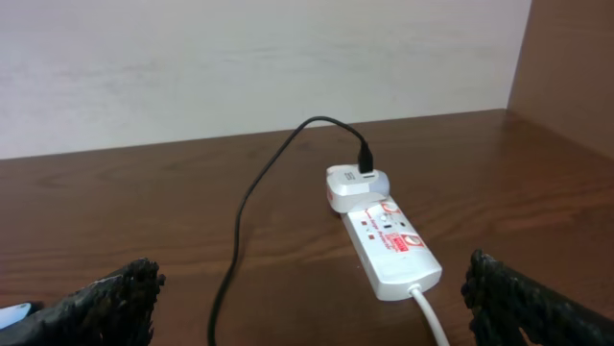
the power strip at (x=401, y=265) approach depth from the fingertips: 14.9 centimeters.
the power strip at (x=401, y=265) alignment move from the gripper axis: Right: 8.7 centimeters / down: 12.2 centimeters.
